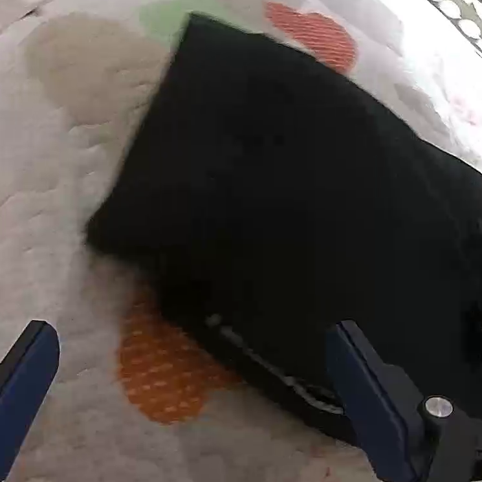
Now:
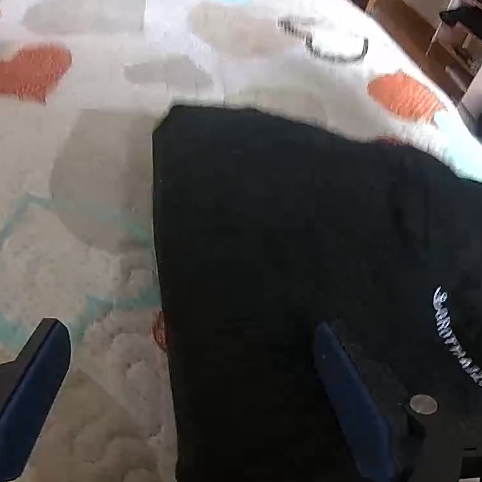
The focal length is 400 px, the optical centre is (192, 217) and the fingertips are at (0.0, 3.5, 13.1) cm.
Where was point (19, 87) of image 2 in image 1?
[317, 47]
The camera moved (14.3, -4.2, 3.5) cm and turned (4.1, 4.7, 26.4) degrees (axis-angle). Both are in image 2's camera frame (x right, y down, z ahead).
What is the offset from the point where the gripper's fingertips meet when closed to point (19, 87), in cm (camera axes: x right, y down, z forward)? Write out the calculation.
Match in image 1: (317, 47)
Lens distortion: too large to triangulate
Estimated depth ≈ 26.9 cm
Right of the camera ≈ -13.0 cm
Down from the camera ≈ -9.8 cm
From the fingertips = (right, down, depth) - fingertips = (-13.0, -9.8, 26.9) - (0.0, 3.5, 13.1) = (-13.0, -13.3, 13.8) cm
Between the fingers? no
